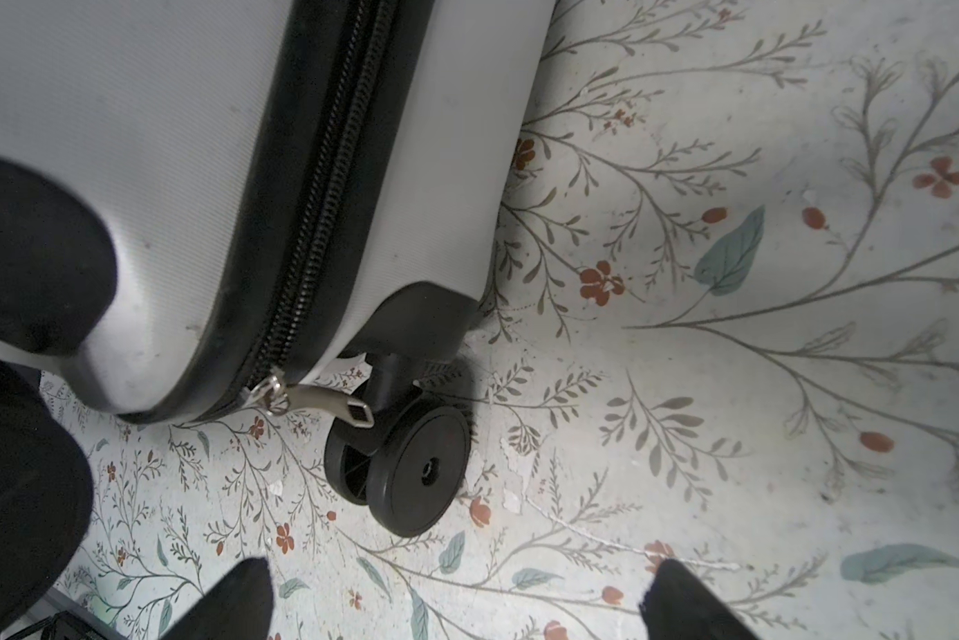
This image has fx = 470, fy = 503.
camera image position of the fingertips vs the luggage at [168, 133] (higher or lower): lower
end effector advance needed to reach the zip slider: 0.047 meters
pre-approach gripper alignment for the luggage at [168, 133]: 0.062 meters left and 0.076 meters up
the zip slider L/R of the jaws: left
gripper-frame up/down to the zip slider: 0.010 meters up
